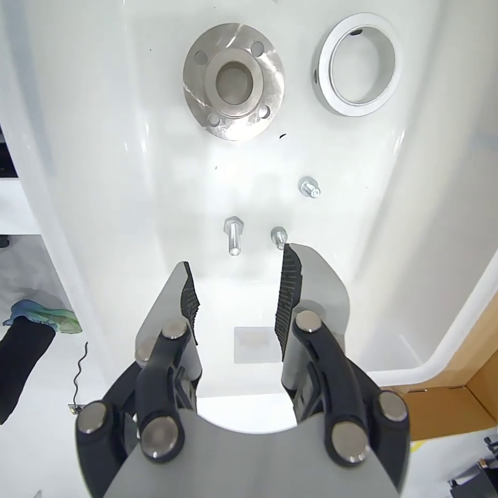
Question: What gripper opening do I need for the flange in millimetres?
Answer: 55

